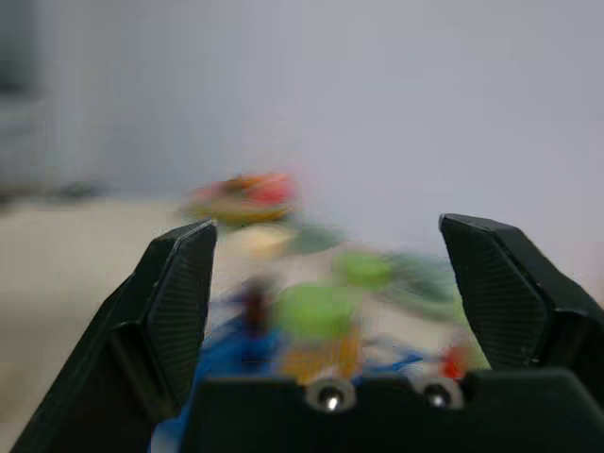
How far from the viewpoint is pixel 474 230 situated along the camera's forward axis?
8.2 centimetres

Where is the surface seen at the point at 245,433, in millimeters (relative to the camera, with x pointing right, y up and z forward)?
(-6, -25, 44)

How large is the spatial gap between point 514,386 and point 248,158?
832 millimetres

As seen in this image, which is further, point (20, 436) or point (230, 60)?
point (230, 60)

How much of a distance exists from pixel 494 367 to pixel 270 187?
72.9 centimetres

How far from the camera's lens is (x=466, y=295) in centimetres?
8.8

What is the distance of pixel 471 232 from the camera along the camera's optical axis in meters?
0.084

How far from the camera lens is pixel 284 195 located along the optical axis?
802mm

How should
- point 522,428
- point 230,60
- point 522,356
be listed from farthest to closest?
1. point 230,60
2. point 522,356
3. point 522,428

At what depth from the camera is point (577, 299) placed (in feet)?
0.198

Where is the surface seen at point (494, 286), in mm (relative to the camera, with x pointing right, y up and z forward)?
(40, -12, 75)

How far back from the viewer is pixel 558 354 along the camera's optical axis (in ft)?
0.202

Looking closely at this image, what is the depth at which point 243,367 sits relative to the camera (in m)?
0.246

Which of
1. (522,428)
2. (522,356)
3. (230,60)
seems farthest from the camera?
(230,60)

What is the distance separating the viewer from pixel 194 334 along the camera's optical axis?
78 mm

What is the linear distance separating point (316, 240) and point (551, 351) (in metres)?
0.641

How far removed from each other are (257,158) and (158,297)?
790 mm

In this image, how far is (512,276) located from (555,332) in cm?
1.2

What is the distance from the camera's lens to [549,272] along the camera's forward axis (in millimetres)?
66

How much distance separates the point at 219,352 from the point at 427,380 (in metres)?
0.228

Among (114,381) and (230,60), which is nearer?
(114,381)

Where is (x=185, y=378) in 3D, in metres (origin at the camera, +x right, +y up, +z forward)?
(-0.022, -0.030, 0.072)
